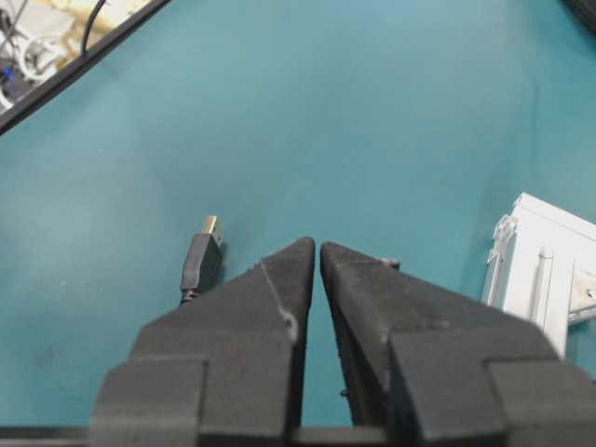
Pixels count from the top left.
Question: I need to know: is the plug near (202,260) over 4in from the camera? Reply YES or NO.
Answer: YES

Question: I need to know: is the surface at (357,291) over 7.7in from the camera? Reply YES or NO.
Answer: NO

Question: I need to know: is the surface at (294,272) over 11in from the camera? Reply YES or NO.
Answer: NO

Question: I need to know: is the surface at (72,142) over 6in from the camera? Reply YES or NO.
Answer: YES

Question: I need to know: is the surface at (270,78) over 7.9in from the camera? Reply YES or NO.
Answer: YES

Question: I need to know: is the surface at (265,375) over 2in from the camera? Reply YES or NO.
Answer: YES

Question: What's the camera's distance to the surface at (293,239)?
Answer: 11.2in

